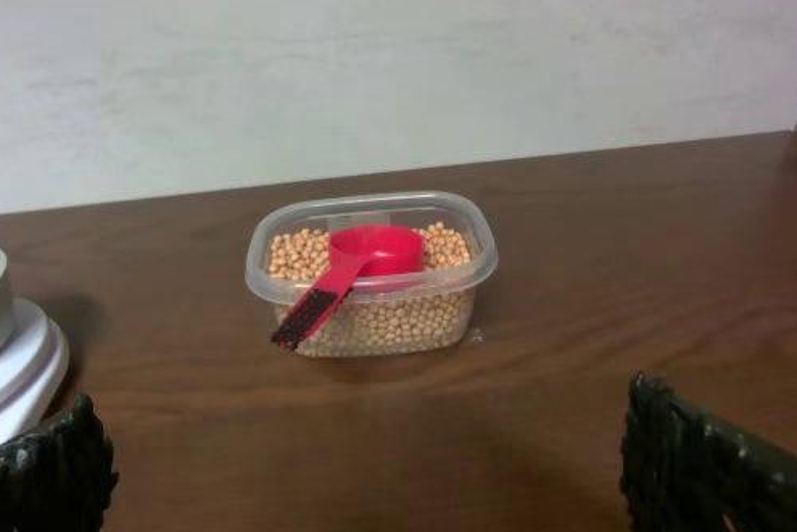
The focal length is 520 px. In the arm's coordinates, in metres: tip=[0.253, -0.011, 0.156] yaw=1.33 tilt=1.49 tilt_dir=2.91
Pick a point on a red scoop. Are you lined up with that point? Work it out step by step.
Red scoop: at (353, 271)
Spot straight below the gripper: below the picture
Offset right in the picture ≈ -0.009 m
Offset up in the picture ≈ 0.196 m
Picture right, in the arm's axes = (cos(yaw), sin(yaw)) = (cos(1.33), sin(1.33)) = (0.238, 0.971)
Picture up, in the arm's axes = (-sin(yaw), cos(yaw)) = (-0.971, 0.238)
Move = offset right * picture right + offset up * picture up = -0.009 * (0.238, 0.971) + 0.196 * (-0.971, 0.238) = (-0.192, 0.038) m
New position = tip + move = (0.253, -0.011) + (-0.192, 0.038) = (0.061, 0.027) m
Distance to move = sqrt((-0.192)^2 + 0.038^2) = 0.196 m
Lined up (within 0.02 m)? 0.196 >= 0.02, so no
